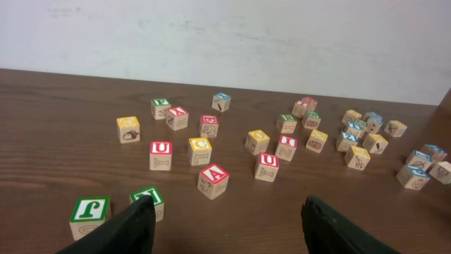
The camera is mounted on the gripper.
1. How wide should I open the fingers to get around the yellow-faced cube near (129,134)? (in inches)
1.2 in
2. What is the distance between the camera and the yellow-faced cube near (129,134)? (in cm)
36.0 cm
